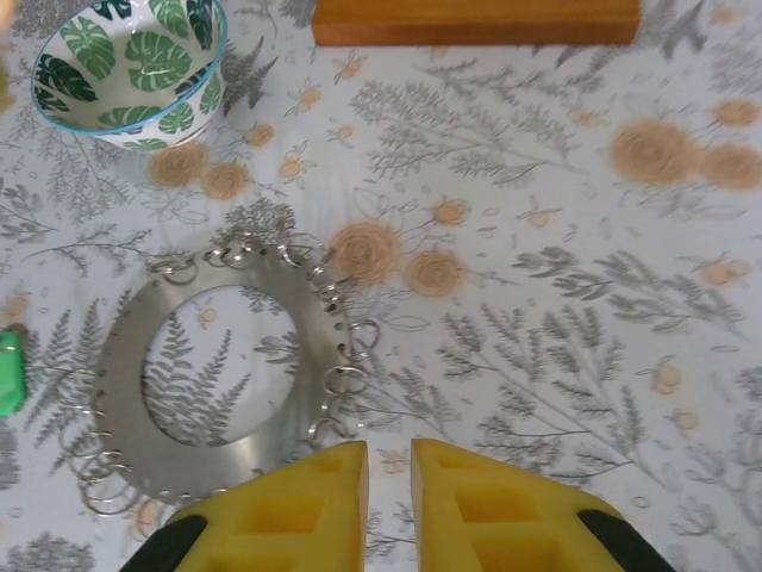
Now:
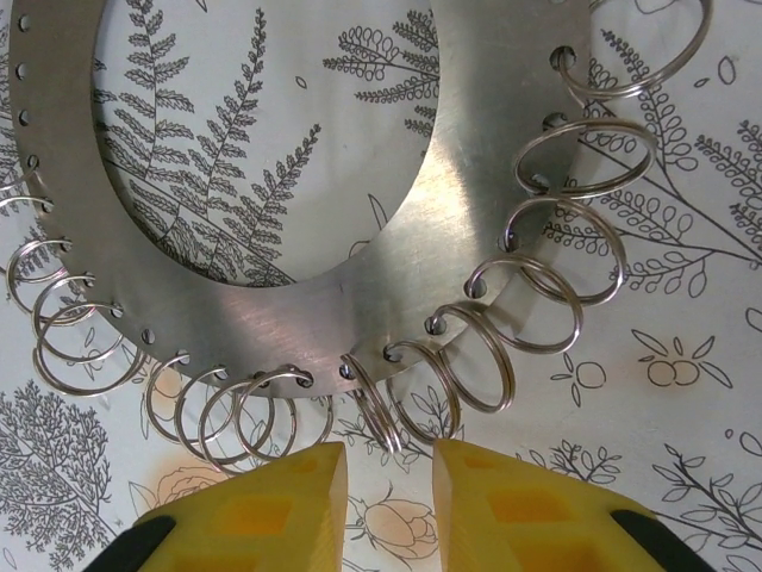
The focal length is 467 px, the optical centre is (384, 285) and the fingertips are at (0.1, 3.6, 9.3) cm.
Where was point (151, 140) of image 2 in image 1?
[168, 381]
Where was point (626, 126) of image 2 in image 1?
[363, 371]
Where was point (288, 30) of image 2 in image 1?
[240, 336]
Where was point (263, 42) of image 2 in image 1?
[229, 341]
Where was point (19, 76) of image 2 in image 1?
[106, 354]
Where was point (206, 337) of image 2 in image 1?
[180, 477]
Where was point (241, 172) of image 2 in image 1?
[211, 394]
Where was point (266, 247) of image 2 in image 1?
[219, 428]
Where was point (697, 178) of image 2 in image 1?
[391, 386]
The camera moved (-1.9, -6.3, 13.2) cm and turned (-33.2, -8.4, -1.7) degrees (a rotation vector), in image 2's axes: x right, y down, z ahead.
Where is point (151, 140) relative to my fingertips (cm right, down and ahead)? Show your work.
Match in image 1: (168, 381)
Lens distortion: small
Corrected for the turn = (168, 381) rotated by (33.2, 8.4, 1.7) degrees = (240, 96)
Shift in x = 240 - 151 = 89 px
Pixels from centre = 240 - 384 = -144 px
Depth = (focal length * move right - pixels from centre * move ahead) / shift = (467 * (-1.9) - (-144) * 13.2) / 89 = (-887.3 - (-1900.8)) / 89 = 1013.5 / 89 = 11.4 cm
Right of the camera = (x - centre x) * depth / focal length = (151 - 384) * 11.4 / 467 = -5.7 cm
Down from the camera = (y - centre y) * depth / focal length = (140 - 285) * 11.4 / 467 = -3.5 cm
From the fingertips = (right, down, depth) - fingertips = (-5.7, -3.5, 11.4) - (0.1, 3.6, 9.3) = (-5.8, -7.1, 2.1) cm
Between the fingers? no
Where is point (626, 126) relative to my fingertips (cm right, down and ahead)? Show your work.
Match in image 1: (363, 371)
Lens distortion: small
Corrected for the turn = (363, 371) rotated by (33.2, 8.4, 1.7) degrees = (436, 89)
Shift in x = 436 - 626 = -190 px
Pixels from centre = 436 - 384 = 52 px
Depth = (focal length * move right - pixels from centre * move ahead) / shift = (467 * (-1.9) - 52 * 13.2) / (-190) = (-887.3 - 686.4) / (-190) = -1573.7 / (-190) = 8.3 cm
Right of the camera = (x - centre x) * depth / focal length = (626 - 384) * 8.3 / 467 = 4.3 cm
Down from the camera = (y - centre y) * depth / focal length = (126 - 285) * 8.3 / 467 = -2.8 cm
From the fingertips = (right, down, depth) - fingertips = (4.3, -2.8, 8.3) - (0.1, 3.6, 9.3) = (4.2, -6.4, -1.0) cm
Between the fingers? no
